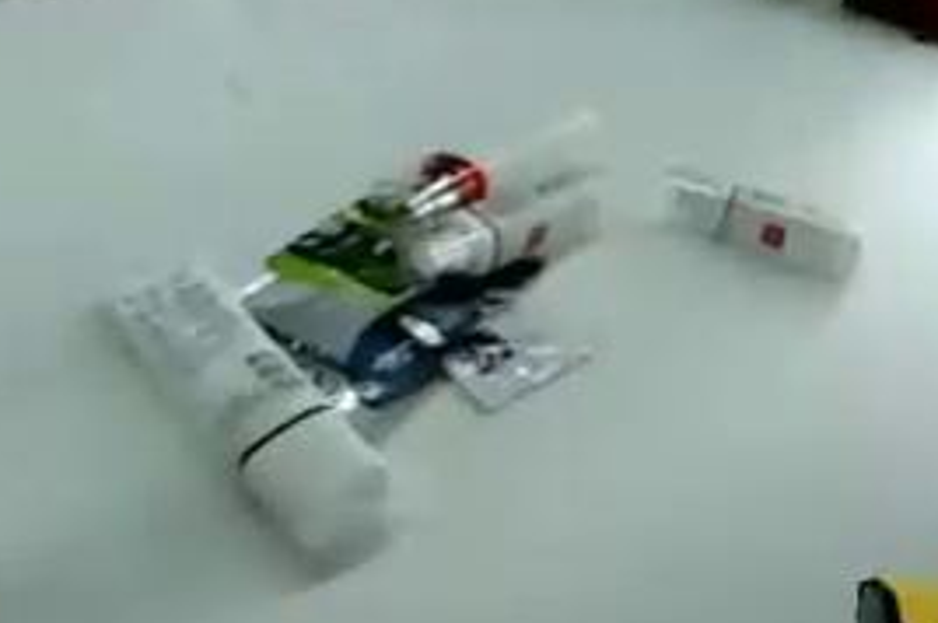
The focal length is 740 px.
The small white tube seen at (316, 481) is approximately 0.042 m in width.
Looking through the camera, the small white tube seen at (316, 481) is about 0.236 m away.
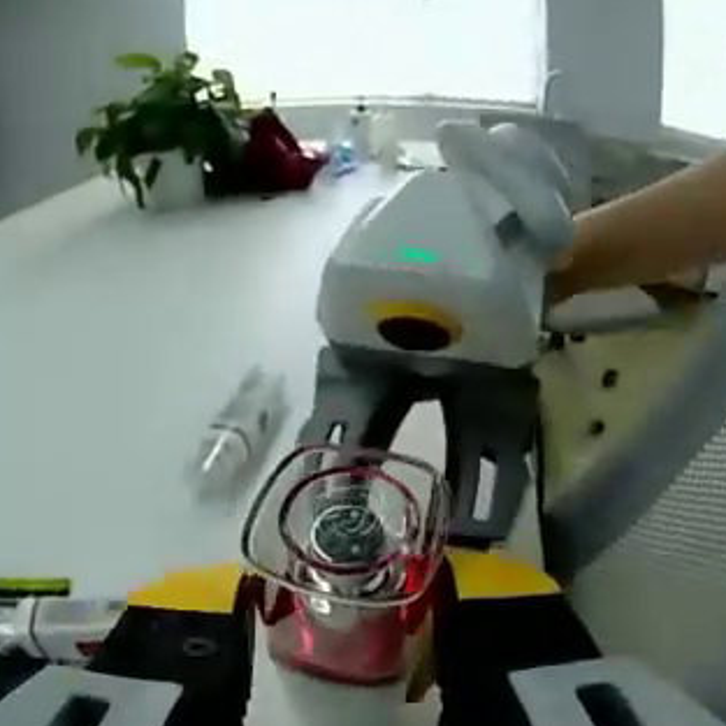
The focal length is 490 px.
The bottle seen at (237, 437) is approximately 0.040 m in width.
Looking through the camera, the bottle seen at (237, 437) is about 0.319 m away.
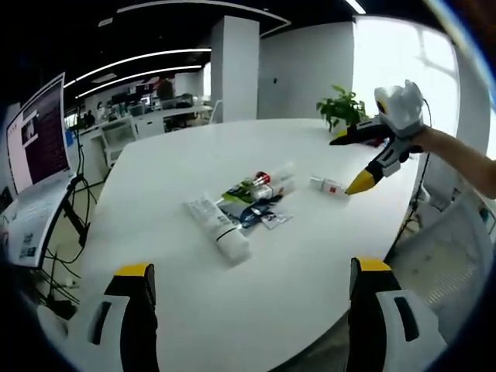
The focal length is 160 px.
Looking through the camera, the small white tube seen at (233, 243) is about 0.238 m away.
